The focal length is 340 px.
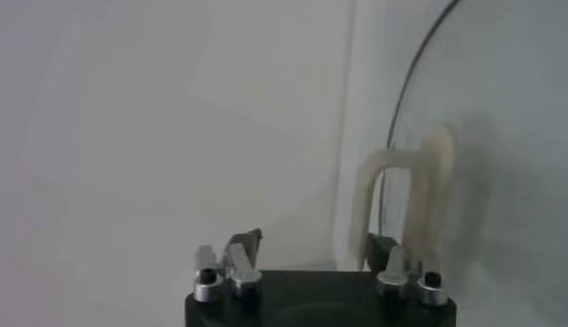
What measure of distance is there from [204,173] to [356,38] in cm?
32.3

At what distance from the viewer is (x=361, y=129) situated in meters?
0.431

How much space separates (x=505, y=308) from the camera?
16.4 centimetres

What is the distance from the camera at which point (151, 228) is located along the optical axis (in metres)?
0.613

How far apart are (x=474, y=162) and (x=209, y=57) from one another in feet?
1.423

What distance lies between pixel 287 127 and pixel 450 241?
1.170 ft

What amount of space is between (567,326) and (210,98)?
1.644 ft

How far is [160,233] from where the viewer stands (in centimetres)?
61.6

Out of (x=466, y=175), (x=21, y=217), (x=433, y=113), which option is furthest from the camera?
(x=21, y=217)

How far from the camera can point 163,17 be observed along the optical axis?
0.507 meters

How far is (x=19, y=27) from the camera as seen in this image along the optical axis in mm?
506

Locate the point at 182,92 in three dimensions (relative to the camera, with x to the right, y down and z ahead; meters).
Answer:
(-0.159, -0.111, 0.541)

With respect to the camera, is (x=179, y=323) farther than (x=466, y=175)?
Yes

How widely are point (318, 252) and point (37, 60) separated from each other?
55.0 cm

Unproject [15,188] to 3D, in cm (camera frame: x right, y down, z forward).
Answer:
(-44.7, 4.1, 58.3)

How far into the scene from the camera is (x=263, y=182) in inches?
23.17

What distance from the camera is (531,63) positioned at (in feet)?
0.485

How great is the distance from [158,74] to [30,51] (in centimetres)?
18.7

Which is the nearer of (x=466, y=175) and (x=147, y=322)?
(x=466, y=175)

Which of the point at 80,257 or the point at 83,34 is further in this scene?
the point at 80,257

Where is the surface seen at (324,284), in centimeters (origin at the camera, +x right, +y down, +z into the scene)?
(1.9, 5.6, 16.0)

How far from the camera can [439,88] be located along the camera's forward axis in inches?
8.92

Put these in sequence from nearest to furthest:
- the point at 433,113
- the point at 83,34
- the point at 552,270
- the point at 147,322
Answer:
the point at 552,270
the point at 433,113
the point at 83,34
the point at 147,322
